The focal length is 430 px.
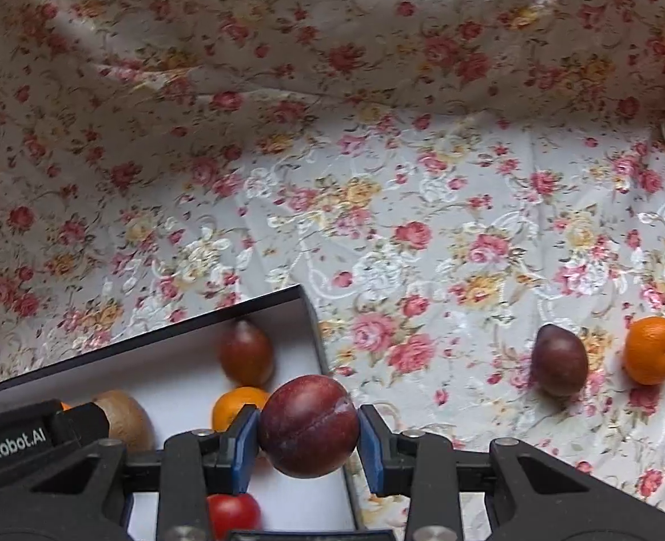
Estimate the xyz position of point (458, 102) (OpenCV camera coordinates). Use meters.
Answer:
(0.106, -0.142, 0.329)

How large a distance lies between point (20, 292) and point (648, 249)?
0.537m

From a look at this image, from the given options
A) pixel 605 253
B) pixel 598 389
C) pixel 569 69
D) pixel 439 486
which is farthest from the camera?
pixel 569 69

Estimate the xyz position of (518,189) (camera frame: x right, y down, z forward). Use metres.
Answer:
(0.137, -0.062, 0.291)

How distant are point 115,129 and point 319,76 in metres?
0.186

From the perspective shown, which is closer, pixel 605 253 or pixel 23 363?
pixel 605 253

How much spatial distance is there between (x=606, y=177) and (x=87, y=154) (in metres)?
0.438

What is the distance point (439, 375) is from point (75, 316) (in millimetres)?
312

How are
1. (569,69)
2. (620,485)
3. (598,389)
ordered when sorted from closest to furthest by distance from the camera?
(620,485)
(598,389)
(569,69)

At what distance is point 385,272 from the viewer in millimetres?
283

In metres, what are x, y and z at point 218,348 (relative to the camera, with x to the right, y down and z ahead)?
(-0.076, 0.051, 0.274)

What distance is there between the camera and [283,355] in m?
0.264

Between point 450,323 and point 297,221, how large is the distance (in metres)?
0.139

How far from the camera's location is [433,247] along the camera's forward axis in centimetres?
28.4

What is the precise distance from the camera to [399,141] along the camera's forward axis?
0.341 meters

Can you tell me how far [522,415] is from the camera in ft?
0.708

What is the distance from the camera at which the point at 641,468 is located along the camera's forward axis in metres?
0.180

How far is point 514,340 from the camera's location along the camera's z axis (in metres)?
0.239

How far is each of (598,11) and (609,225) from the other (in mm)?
172

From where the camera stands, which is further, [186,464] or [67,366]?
[67,366]

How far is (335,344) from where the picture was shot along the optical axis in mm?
265

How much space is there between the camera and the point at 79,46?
0.266 m

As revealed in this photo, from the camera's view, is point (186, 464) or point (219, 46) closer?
point (186, 464)
